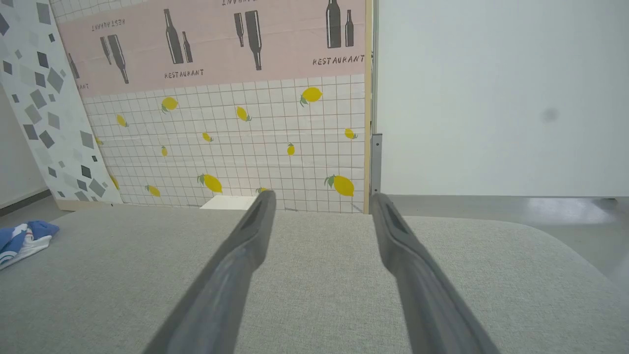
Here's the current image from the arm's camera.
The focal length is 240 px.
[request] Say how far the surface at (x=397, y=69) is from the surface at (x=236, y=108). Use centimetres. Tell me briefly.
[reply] The distance separating the surface at (x=397, y=69) and the surface at (x=236, y=108) is roughly 65.0cm.
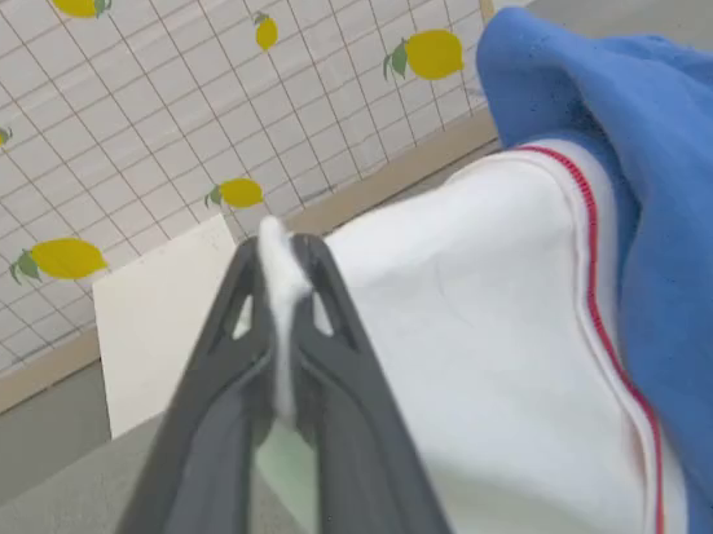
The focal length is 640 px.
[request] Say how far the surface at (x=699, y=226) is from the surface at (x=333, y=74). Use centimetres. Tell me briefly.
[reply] The distance separating the surface at (x=699, y=226) and the surface at (x=333, y=74) is roughly 75.2cm.
